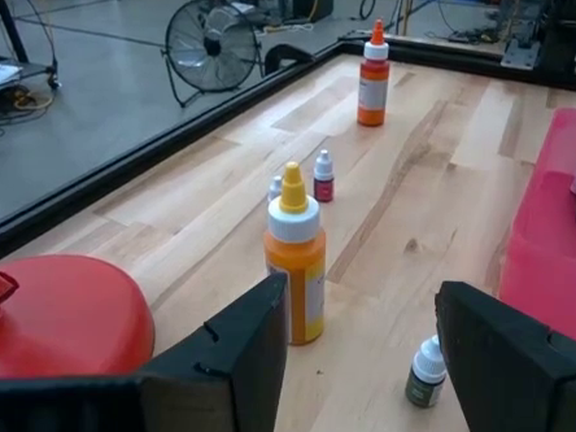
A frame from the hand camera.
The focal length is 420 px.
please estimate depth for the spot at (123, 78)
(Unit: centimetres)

238.9 cm

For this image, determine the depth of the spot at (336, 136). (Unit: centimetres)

50.7 cm

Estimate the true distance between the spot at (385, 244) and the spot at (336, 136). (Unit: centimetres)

20.1 cm

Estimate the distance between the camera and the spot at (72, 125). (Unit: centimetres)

194.6 cm

